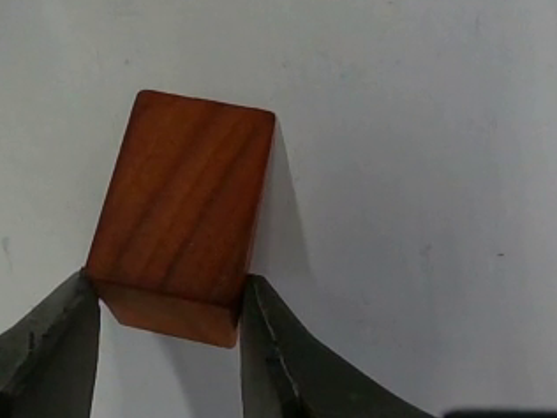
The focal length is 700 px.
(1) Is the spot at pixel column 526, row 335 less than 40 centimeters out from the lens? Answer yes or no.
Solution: Yes.
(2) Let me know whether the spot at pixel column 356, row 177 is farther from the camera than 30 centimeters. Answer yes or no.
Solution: No.
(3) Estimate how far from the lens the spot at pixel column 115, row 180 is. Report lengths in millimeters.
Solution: 137 millimeters.
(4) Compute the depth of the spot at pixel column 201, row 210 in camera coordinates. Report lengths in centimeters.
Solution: 13.5 centimeters.
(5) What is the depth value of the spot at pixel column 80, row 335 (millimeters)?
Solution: 120 millimeters.
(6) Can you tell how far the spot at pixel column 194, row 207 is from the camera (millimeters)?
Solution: 135 millimeters.
